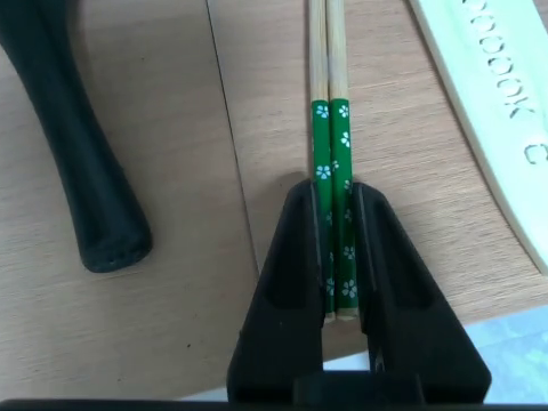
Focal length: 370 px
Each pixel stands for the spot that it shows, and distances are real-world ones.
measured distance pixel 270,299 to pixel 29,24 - 13 centimetres.
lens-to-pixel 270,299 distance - 8 centimetres.
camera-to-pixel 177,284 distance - 13 centimetres.
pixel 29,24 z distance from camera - 14 centimetres.
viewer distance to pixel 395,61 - 14 centimetres.
